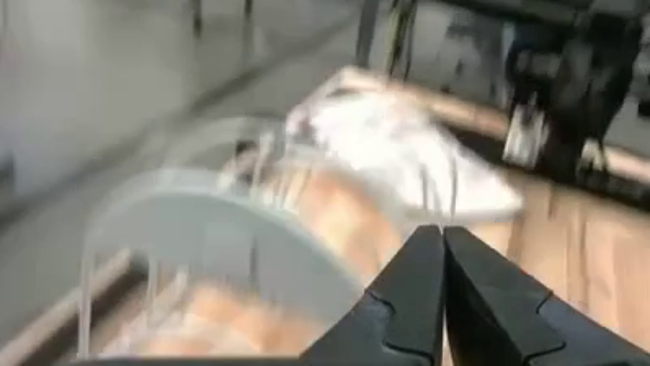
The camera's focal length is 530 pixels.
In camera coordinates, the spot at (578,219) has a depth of 2ft.
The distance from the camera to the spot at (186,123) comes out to 8ft.
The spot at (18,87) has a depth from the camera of 8ft.
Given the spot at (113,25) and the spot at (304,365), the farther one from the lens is the spot at (113,25).
